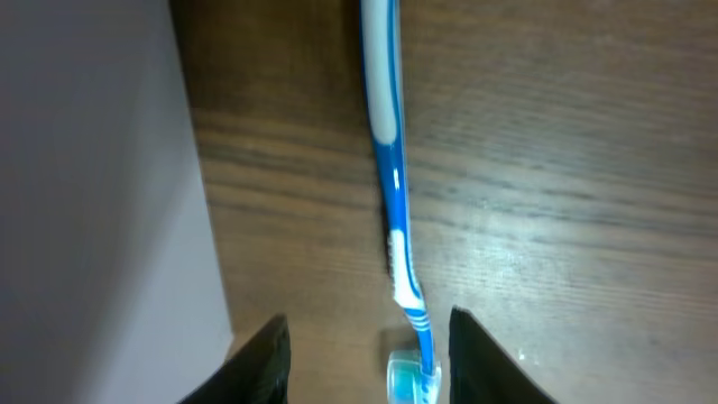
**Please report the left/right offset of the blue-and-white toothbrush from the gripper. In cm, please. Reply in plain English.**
2.7 centimeters right, more or less.

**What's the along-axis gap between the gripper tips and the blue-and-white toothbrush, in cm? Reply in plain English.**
4.8 centimeters ahead.

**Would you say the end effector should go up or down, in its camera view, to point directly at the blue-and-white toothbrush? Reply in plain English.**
The gripper should go down.

